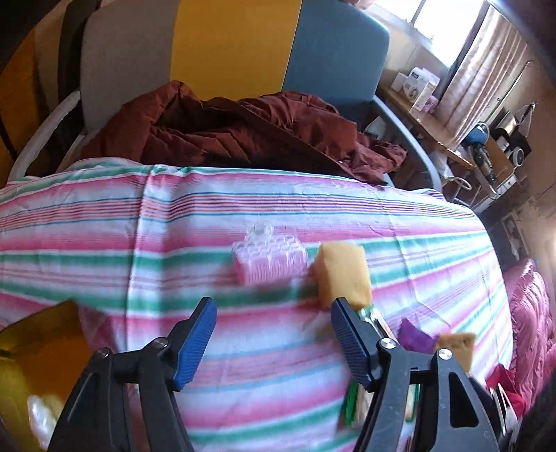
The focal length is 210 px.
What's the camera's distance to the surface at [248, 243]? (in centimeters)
20.2
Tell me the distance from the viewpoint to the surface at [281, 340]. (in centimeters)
18.9
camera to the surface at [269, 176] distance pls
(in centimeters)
28.4
